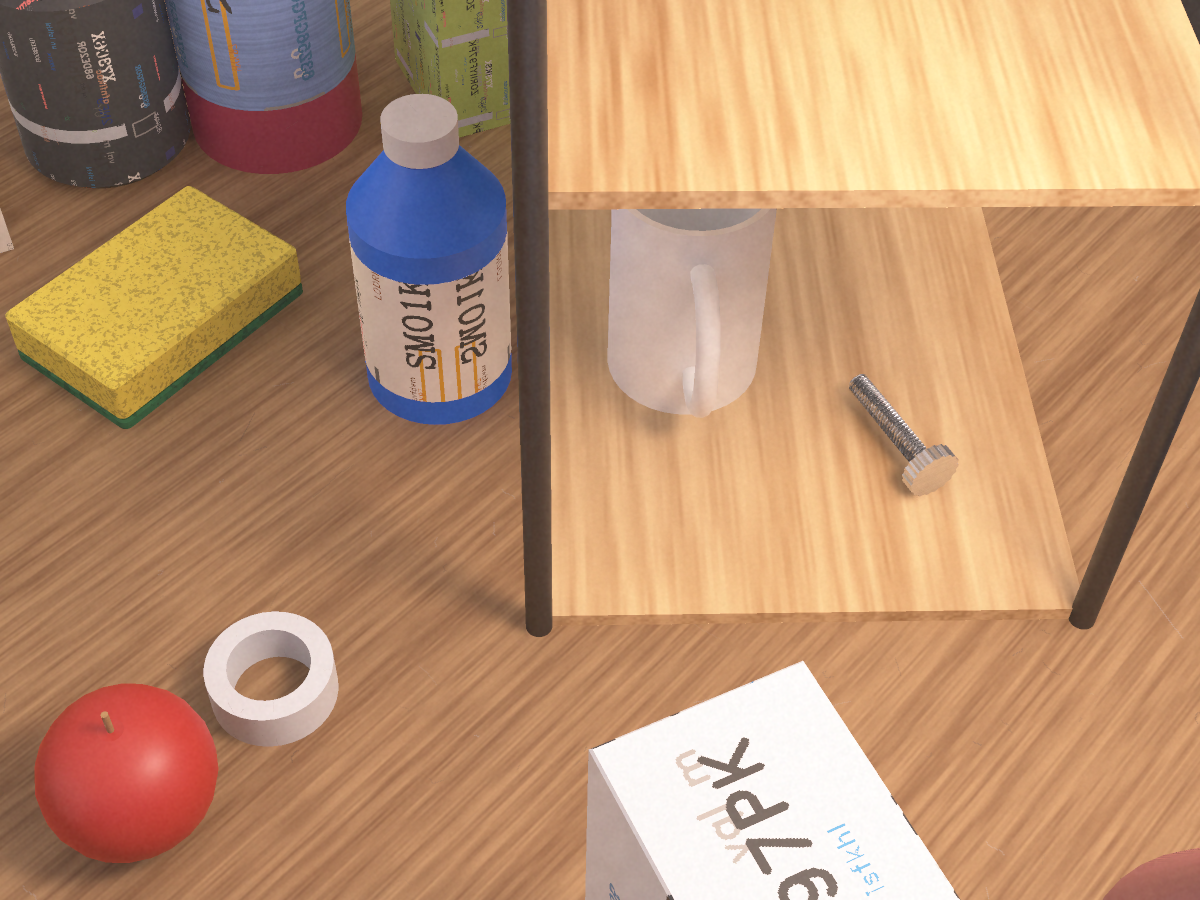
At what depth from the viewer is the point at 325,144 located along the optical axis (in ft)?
2.79

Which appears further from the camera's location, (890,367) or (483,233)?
(890,367)

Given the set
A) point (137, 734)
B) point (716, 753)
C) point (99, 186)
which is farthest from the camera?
point (99, 186)

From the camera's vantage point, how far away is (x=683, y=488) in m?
0.71

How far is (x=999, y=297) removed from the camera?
79.1cm

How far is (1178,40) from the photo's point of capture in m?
0.55

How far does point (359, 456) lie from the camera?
2.396ft

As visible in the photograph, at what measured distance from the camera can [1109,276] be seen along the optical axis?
811mm

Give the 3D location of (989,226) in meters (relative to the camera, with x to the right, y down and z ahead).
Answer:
(0.193, -0.111, 0.833)

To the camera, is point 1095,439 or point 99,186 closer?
point 1095,439

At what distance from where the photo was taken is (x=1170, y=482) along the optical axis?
2.390 ft

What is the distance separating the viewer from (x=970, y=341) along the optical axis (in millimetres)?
772

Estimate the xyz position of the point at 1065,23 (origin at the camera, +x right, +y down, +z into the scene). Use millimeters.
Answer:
(155, -142, 559)

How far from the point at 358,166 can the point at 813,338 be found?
25.4 cm

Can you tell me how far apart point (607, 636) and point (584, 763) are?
0.06m

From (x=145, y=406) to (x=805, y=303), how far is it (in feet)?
1.00

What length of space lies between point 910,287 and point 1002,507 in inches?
5.28

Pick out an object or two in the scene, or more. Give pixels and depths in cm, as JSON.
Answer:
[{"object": "mug", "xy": [681, 290], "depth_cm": 68.2}, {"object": "bolt", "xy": [920, 458], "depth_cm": 69.7}]
